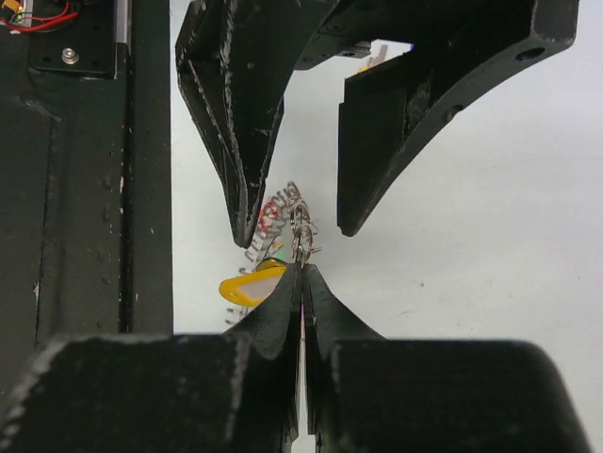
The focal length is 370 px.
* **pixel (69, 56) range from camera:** 0.34 m
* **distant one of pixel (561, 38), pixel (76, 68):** pixel (76, 68)
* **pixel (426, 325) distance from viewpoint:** 0.38 m
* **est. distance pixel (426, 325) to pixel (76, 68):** 0.42 m
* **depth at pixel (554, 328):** 0.41 m
